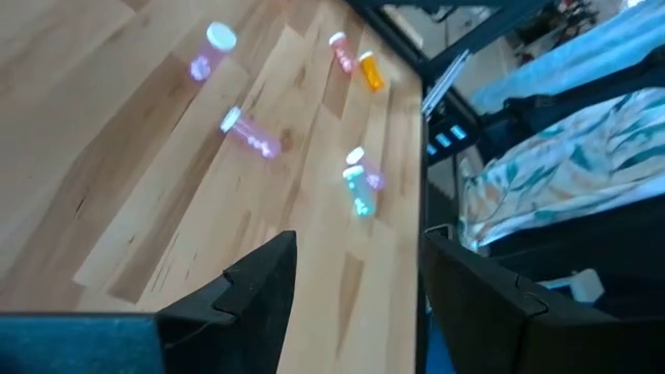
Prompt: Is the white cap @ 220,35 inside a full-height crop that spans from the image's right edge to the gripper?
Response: no

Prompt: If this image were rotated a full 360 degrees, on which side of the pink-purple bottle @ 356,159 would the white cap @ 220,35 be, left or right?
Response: left

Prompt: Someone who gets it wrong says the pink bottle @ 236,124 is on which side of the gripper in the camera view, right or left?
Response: right

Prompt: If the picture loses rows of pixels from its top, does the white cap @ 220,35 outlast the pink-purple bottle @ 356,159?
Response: no

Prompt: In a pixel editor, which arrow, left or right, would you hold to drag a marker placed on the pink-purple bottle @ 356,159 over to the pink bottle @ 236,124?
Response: left

